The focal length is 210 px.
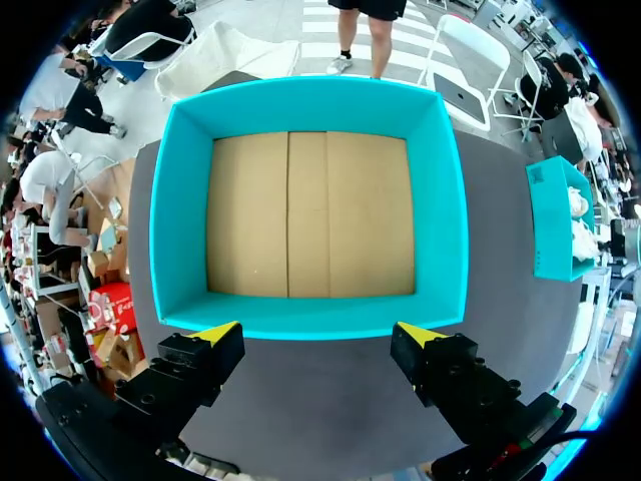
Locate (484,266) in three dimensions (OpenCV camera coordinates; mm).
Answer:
(343, 43, 341)

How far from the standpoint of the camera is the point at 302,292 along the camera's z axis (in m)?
0.331

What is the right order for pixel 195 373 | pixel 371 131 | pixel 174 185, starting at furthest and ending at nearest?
pixel 371 131 → pixel 174 185 → pixel 195 373

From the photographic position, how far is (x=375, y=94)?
0.732 feet

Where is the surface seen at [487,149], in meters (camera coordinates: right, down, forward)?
(0.394, -0.223, 0.340)

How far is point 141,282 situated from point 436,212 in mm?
565

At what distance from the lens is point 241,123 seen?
289 mm

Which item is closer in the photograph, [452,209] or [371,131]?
[452,209]

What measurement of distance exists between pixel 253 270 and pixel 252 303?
5.8 cm

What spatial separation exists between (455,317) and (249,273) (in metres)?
0.303

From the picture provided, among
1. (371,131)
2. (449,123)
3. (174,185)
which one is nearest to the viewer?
(449,123)

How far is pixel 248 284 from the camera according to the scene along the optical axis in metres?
0.331

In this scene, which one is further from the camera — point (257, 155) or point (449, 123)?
point (257, 155)

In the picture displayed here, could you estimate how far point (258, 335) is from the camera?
0.198 metres

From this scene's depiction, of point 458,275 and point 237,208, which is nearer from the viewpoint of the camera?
point 458,275

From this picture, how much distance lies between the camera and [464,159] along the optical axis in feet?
1.115

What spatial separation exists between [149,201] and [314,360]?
45.8cm

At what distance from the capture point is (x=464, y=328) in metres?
0.342

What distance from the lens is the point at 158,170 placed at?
0.648 feet

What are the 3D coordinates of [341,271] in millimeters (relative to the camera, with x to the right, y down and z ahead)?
(35, 41, 332)

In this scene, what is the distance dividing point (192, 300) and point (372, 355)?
1.040ft

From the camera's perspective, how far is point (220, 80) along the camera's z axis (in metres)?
0.695

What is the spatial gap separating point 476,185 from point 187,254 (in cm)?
54.5
